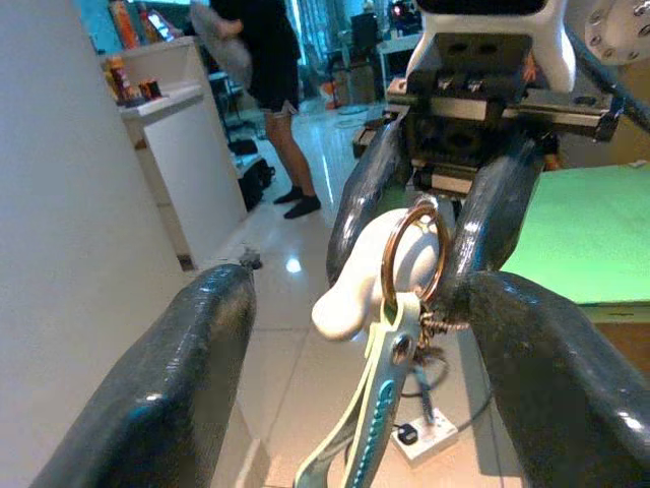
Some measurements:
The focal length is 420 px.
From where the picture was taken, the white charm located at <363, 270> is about 4.1in away.
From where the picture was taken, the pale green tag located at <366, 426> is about 3.7in away.
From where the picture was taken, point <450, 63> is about 5.5in away.
